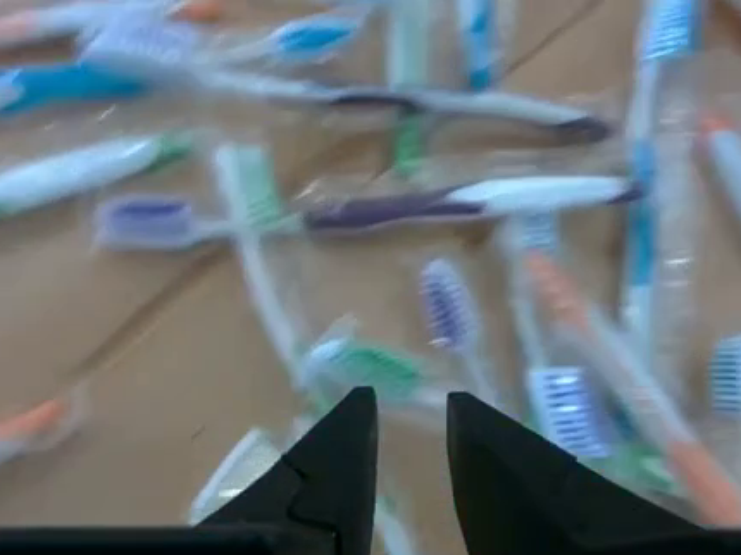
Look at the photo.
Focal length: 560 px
### For a narrow frame that holds only half the photo, left or right, which half should go in so the orange accent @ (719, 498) is excluded?
Left

### Hit the orange accent from its left side, as seen in the image: would it move toward the picture's middle?
No

